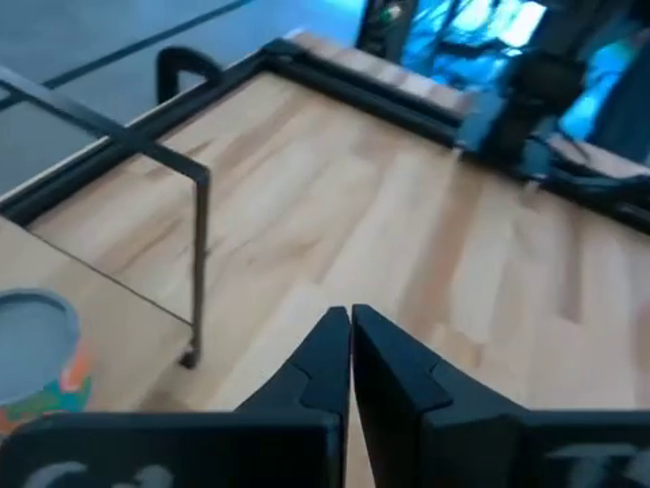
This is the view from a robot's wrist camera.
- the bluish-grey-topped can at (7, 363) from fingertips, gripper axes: 6.1 inches left; 2.7 inches down; 3.1 inches forward
